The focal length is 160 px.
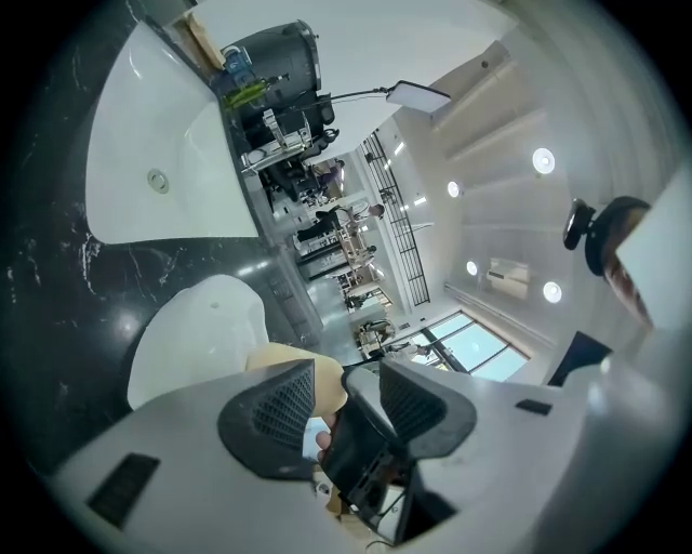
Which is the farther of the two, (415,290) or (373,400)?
(415,290)

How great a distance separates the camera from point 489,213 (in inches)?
166.66

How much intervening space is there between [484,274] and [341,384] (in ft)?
21.851

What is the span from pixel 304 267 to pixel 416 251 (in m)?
4.791

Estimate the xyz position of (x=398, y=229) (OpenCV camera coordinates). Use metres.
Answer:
(1.876, -1.835, 5.736)

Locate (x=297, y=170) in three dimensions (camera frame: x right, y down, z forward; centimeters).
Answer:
(-51.2, -112.5, 145.7)

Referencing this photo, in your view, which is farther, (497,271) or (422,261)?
(422,261)

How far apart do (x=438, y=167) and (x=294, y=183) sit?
6102 mm

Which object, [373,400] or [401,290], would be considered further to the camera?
[401,290]

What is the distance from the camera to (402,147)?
16.524ft

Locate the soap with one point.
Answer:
(284,356)

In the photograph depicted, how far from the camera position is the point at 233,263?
0.640 ft

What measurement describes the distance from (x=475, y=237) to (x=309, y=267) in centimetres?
593.1

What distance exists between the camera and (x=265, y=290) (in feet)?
0.850

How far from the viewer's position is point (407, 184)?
5.578 m

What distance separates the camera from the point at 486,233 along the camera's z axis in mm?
4522

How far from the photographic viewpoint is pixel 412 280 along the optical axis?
605.9 centimetres

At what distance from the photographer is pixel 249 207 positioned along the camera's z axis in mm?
306
